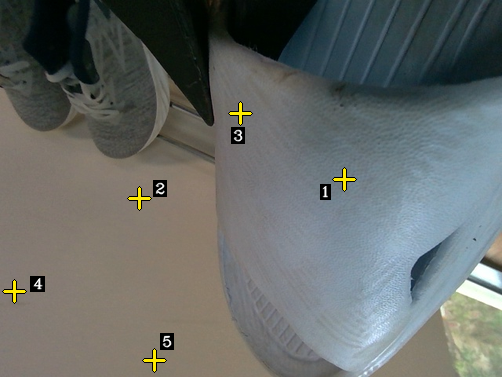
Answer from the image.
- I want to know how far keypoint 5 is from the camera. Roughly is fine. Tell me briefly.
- The depth is 27 cm.
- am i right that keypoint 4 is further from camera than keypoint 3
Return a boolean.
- true
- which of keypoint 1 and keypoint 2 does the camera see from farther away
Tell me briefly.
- Keypoint 2 is deeper.
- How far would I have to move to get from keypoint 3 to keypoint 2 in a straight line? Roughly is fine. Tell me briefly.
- My estimate is 34 cm.
